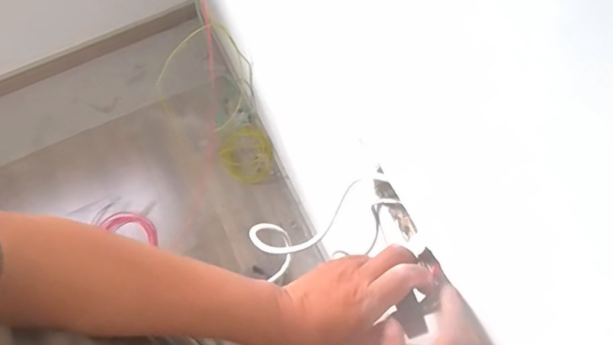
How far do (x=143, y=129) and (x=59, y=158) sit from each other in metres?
0.27

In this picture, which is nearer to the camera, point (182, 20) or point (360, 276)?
point (360, 276)

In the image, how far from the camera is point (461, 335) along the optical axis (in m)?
0.35

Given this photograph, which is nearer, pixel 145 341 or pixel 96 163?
pixel 145 341

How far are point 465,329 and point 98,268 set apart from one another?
0.888ft

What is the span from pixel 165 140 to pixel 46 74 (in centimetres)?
47.2

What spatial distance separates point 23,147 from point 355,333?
1469 millimetres

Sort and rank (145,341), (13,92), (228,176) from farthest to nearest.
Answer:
(13,92) > (228,176) > (145,341)

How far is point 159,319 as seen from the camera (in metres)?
0.36

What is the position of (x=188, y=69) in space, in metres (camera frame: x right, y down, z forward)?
(-0.373, -0.324, 1.491)

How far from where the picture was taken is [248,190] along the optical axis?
1.36 meters

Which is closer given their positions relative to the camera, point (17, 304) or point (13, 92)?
point (17, 304)

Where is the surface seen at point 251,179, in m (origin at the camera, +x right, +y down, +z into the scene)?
(-0.162, 0.021, 1.385)

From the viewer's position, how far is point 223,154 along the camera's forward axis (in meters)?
1.38

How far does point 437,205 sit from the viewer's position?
1.17 meters

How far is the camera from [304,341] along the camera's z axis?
39.2 cm

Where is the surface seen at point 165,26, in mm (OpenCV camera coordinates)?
(-469, -487, 1581)

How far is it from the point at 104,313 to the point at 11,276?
68 mm

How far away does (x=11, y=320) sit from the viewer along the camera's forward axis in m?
0.31

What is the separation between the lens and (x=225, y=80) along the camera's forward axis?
1.48 m

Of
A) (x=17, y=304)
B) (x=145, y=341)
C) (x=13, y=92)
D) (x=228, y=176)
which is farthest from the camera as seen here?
(x=13, y=92)

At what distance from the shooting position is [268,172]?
145.1 cm

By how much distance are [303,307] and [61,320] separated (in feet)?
0.59
